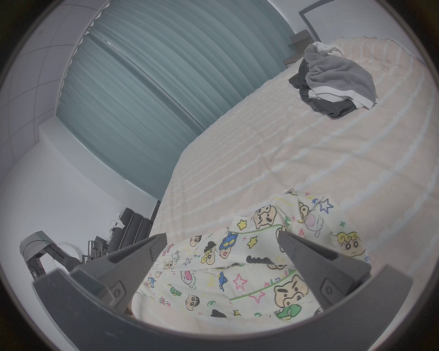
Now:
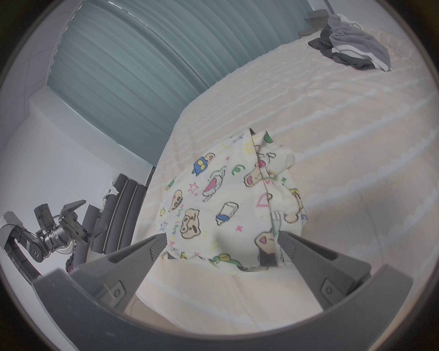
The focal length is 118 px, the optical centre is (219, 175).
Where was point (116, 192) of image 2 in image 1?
[122, 226]
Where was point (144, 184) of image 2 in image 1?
[149, 217]
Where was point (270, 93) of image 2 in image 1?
[243, 159]
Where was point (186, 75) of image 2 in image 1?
[183, 118]
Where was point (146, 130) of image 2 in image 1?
[150, 167]
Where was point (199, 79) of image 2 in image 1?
[195, 122]
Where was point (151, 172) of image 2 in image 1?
[156, 206]
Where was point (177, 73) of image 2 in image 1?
[175, 117]
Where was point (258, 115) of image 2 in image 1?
[229, 188]
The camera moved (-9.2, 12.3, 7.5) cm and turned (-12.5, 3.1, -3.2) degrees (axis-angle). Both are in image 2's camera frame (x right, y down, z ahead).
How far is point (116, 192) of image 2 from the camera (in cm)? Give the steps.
Same point in image 1: (122, 226)
Lens distortion: too large to triangulate
Depth by eye ~ 137.7 cm
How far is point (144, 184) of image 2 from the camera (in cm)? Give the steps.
Same point in image 1: (149, 217)
Lens distortion: too large to triangulate
Depth by eye ~ 186.2 cm
